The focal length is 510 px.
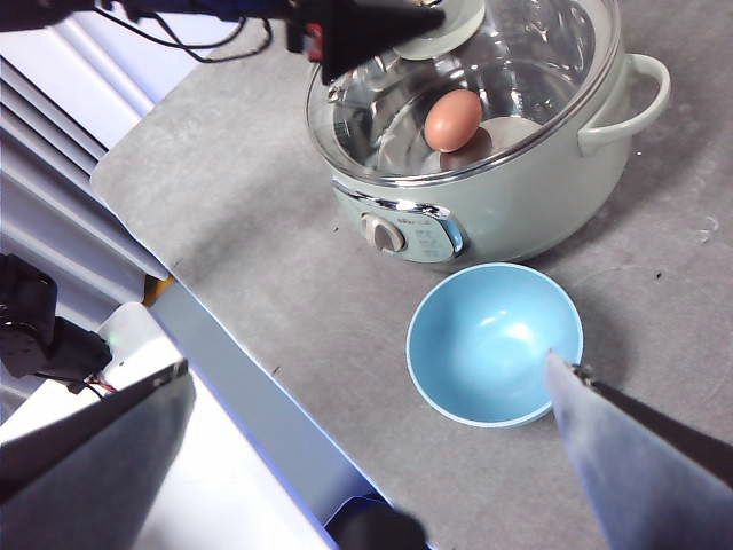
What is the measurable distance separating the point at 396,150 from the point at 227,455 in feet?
1.024

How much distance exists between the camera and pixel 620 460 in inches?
4.07

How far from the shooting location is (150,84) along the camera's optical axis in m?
1.353

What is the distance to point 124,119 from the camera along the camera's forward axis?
139.2 centimetres

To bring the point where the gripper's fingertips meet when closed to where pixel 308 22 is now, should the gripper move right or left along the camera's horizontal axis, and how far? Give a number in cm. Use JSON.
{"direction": "left", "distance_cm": 4.4}

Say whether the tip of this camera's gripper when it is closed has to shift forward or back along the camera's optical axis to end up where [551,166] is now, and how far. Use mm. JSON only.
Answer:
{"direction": "forward", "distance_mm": 204}

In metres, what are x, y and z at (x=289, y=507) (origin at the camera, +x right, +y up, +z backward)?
(-0.069, -0.186, -0.412)

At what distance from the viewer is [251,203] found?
0.614m

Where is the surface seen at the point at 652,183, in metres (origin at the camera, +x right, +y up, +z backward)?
(0.226, 0.073, -0.425)

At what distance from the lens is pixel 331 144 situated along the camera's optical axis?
0.401m

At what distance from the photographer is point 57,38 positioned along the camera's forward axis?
1.186 m

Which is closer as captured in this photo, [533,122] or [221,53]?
[533,122]

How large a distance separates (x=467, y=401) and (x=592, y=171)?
18.5 cm

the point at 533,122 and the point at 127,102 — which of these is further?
the point at 127,102

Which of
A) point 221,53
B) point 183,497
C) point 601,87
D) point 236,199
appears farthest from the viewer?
point 221,53

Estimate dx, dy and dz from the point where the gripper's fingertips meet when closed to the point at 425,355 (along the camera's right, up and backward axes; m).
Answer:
(0.038, -0.036, -0.254)

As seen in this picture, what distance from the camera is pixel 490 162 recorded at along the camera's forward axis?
1.059 ft

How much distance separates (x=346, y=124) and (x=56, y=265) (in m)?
1.337

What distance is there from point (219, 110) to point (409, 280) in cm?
44.5

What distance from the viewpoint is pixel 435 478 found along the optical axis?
0.376 m

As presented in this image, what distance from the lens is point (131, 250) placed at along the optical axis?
63.72 inches

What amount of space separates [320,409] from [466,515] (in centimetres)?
14.7

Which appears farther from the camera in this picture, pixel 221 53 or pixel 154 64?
pixel 154 64

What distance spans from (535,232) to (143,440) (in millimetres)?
325

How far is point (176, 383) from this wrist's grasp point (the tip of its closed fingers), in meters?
0.048

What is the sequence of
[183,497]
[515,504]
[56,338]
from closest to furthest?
[515,504]
[183,497]
[56,338]

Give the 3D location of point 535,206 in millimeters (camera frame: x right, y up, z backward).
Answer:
(110, 46, -358)
